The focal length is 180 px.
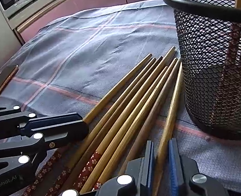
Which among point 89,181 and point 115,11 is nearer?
point 89,181

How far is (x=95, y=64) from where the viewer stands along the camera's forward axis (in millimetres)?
235

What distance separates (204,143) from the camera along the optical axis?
11.6 centimetres

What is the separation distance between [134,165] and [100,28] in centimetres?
27.9

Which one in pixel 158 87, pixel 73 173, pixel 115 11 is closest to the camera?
pixel 73 173

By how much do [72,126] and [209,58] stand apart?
4.73 inches

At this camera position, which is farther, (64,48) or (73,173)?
(64,48)

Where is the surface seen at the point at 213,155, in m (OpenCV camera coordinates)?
(0.064, 0.040, 0.107)

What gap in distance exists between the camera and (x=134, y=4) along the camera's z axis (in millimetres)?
334

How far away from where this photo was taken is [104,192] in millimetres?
73

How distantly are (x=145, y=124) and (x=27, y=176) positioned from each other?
0.099 m

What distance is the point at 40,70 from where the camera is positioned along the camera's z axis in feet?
0.955

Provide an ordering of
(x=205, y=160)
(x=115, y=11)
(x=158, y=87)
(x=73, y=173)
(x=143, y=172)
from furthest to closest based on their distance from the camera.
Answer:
(x=115, y=11) → (x=158, y=87) → (x=73, y=173) → (x=205, y=160) → (x=143, y=172)

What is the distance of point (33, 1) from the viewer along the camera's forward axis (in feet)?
2.537

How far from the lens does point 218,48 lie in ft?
0.227

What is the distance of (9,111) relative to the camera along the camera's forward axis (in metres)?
0.154

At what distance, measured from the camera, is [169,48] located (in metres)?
0.206

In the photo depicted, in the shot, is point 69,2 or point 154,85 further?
point 69,2

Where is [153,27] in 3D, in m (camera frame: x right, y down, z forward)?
(0.045, -0.107, 0.251)

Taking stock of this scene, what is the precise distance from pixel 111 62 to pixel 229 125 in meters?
0.163

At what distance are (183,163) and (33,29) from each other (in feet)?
2.546

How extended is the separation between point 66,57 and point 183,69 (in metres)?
0.221

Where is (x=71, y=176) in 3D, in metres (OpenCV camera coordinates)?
(-0.044, 0.064, 0.135)
